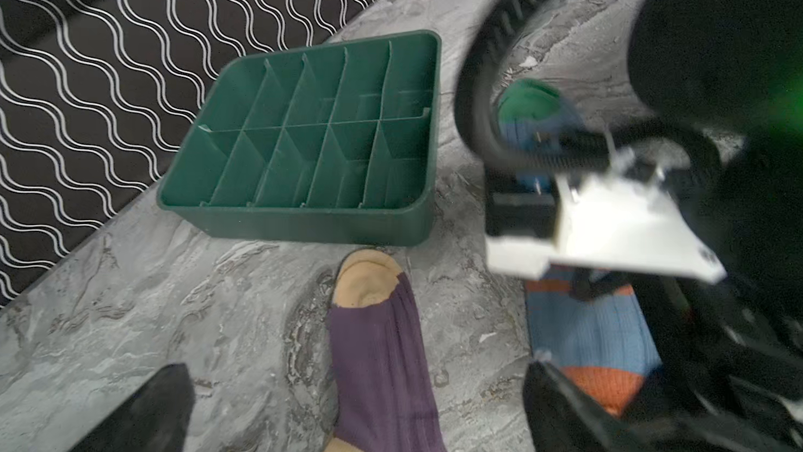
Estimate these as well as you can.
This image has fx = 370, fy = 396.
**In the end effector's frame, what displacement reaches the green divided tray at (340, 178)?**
0.018 m to the left / 0.101 m down / 0.320 m forward

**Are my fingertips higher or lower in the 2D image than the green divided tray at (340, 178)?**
Lower

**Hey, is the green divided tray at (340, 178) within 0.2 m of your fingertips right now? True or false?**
False

